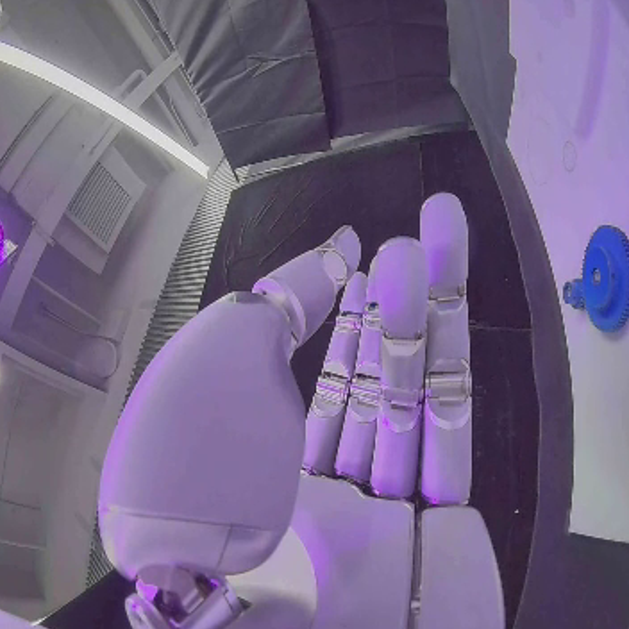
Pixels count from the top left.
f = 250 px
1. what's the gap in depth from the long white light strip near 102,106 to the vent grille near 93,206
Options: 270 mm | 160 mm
270 mm
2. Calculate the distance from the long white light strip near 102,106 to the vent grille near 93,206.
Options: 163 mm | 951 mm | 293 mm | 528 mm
528 mm
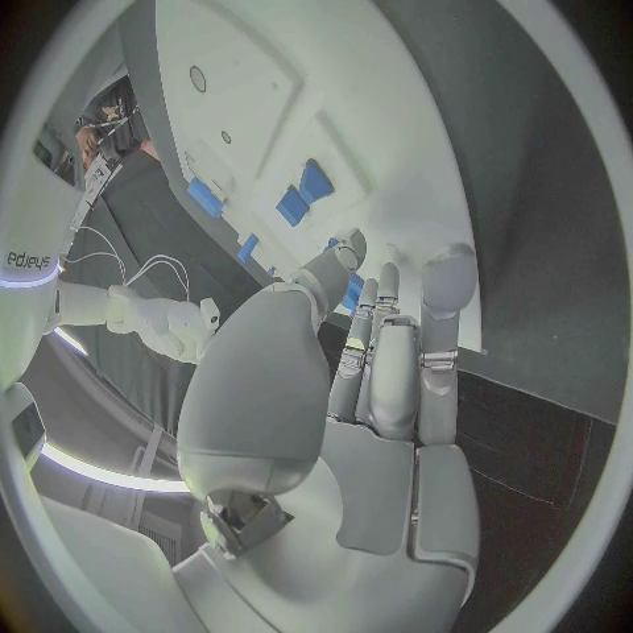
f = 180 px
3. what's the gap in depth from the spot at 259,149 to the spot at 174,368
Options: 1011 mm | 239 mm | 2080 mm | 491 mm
1011 mm
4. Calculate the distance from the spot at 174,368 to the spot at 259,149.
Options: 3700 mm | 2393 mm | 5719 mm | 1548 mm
1548 mm
